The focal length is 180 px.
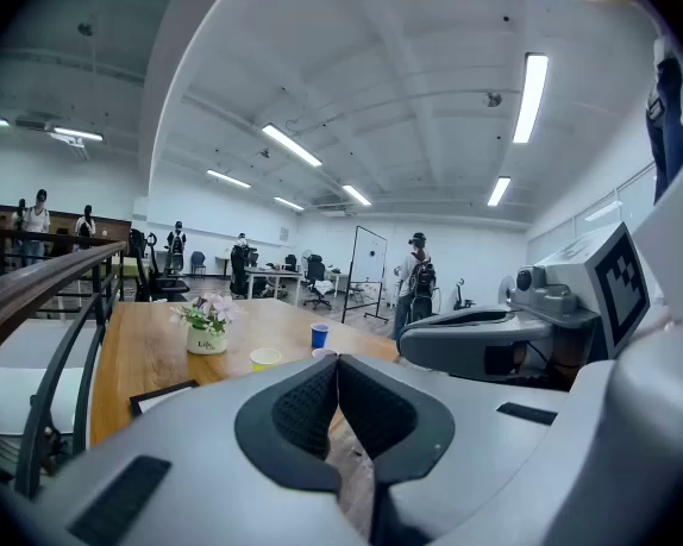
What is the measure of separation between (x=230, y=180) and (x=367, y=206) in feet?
13.893

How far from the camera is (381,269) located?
375.2cm

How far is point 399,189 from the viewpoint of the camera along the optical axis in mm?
5161

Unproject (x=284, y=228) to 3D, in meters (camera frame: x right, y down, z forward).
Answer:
(-2.179, -1.707, 6.635)

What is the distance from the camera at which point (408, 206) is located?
207.63 inches

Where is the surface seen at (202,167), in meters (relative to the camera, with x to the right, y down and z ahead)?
(-3.866, -2.980, 3.804)

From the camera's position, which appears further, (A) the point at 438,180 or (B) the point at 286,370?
(A) the point at 438,180

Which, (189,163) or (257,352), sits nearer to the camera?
(257,352)

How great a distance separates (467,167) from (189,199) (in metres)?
7.463

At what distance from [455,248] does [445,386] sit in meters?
5.632

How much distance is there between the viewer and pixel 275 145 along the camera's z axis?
329.2 cm

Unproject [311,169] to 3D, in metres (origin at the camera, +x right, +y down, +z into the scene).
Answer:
(-0.787, -2.741, 4.311)

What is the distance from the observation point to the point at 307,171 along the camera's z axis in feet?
14.309

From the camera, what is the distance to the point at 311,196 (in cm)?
642.1

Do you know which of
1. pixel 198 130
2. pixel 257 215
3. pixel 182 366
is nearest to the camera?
pixel 182 366

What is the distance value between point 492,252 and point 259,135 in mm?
6298

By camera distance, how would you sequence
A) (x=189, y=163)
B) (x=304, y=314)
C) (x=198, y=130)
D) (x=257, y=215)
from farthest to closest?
(x=257, y=215), (x=189, y=163), (x=198, y=130), (x=304, y=314)

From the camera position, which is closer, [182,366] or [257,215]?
[182,366]

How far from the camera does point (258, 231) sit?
613.7 cm

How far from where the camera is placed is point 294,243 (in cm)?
674.8

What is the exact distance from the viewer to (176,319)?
397mm

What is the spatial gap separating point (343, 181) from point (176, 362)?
5582 mm

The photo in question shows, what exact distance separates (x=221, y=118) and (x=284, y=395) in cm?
420.4
